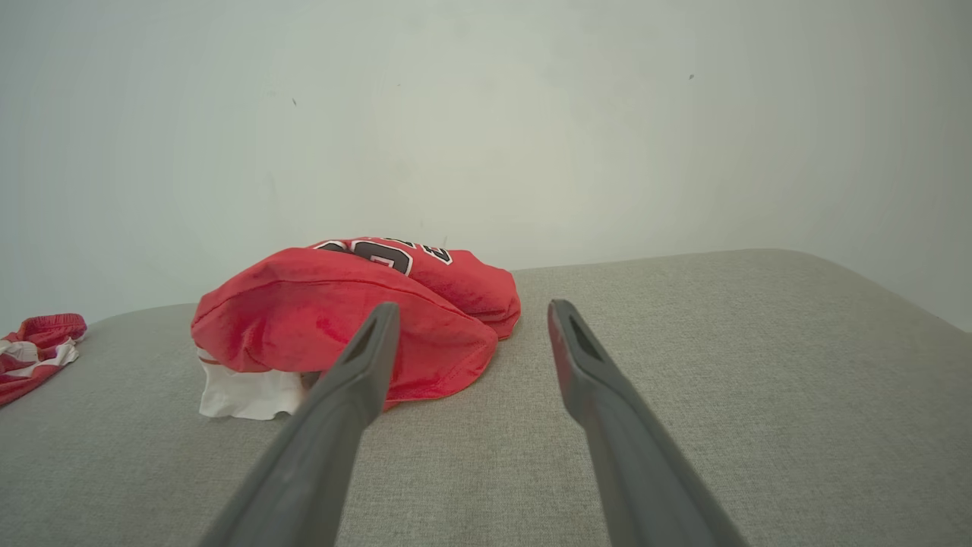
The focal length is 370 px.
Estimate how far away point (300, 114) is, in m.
0.570
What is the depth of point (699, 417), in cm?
23.4
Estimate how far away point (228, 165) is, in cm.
61.2
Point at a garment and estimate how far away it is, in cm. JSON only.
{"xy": [278, 320], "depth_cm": 23.2}
